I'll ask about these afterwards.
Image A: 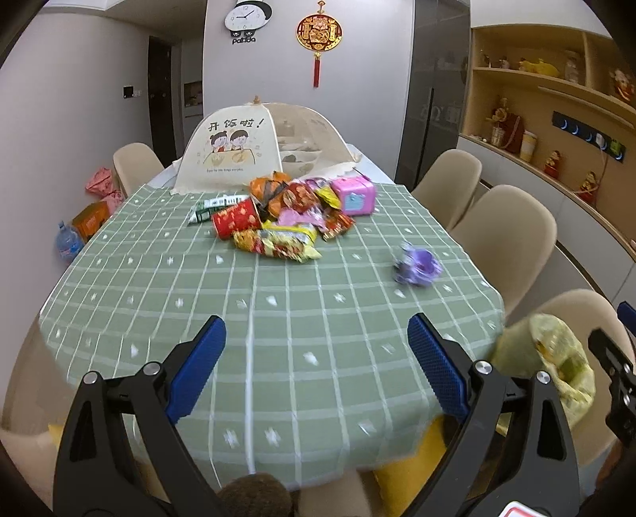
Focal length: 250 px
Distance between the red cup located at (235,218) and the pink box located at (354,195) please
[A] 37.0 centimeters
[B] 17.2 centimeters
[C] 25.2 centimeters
C
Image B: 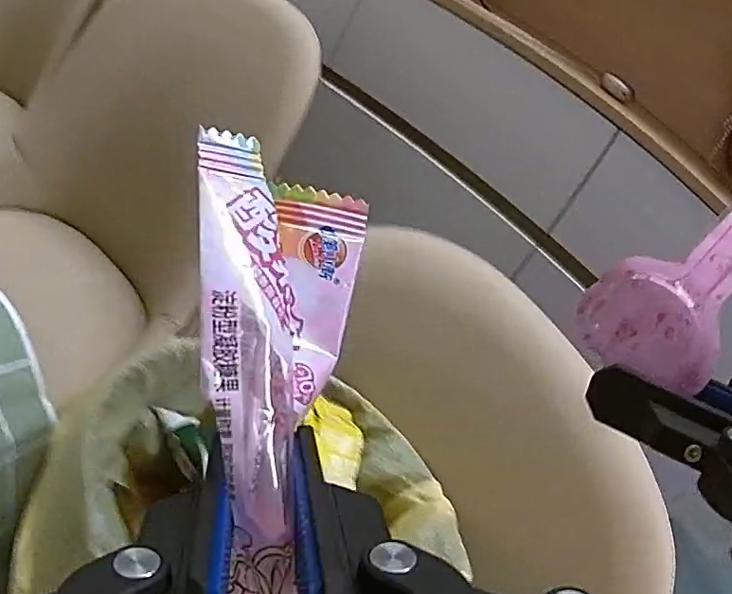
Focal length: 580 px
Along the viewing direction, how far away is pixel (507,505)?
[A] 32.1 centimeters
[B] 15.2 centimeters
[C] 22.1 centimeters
A
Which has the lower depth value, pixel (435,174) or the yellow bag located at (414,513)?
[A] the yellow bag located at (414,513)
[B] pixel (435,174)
A
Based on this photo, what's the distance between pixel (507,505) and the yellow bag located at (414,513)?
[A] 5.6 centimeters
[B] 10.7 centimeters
A
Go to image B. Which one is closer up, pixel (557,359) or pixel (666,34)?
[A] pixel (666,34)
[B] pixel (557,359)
B
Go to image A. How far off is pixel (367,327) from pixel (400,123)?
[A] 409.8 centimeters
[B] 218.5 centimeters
B
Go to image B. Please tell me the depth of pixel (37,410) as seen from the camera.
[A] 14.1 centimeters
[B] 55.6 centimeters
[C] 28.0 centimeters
C
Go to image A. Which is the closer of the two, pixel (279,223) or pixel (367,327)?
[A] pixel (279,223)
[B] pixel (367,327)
B
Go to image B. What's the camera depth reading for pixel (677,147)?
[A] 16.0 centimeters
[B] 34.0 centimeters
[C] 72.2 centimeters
C
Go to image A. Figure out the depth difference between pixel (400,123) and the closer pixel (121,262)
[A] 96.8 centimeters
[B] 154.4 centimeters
B
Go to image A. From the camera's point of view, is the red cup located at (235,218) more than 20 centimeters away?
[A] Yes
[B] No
A
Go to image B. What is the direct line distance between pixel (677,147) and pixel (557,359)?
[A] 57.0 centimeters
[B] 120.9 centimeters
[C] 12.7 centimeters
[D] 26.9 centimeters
A
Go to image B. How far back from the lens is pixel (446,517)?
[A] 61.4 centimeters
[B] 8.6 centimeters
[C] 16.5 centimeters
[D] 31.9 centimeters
D
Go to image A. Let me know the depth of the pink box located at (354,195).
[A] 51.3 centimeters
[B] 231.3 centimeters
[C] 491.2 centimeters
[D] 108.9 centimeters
A
